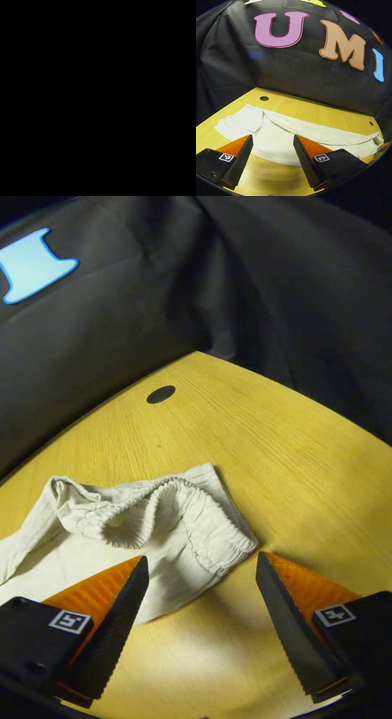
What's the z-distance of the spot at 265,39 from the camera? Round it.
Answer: 36 centimeters.
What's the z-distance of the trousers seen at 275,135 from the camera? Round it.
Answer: 28 centimeters.
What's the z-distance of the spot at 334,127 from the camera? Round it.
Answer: 39 centimeters.
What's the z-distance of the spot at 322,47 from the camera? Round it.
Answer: 37 centimeters.
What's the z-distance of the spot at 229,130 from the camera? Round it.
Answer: 24 centimeters.
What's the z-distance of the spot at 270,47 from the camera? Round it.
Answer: 40 centimeters.
